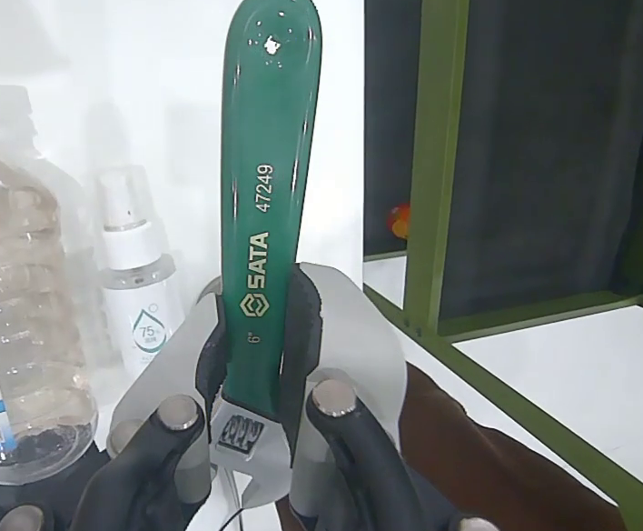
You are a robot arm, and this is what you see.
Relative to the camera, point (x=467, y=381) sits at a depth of 45 cm.
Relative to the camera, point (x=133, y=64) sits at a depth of 20 cm.
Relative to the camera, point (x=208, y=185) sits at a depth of 23 cm.
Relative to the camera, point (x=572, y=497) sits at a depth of 44 cm.
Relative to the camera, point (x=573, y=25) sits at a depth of 52 cm.
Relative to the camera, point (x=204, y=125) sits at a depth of 22 cm.
